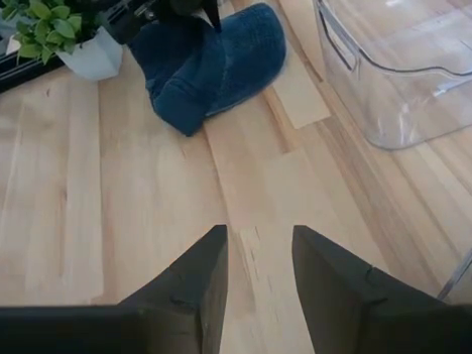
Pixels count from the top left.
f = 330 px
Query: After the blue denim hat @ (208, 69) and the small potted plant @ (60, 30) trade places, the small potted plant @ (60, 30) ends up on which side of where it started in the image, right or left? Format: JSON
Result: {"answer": "right"}
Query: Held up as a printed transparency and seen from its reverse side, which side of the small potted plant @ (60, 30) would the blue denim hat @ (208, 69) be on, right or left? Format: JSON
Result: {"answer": "left"}
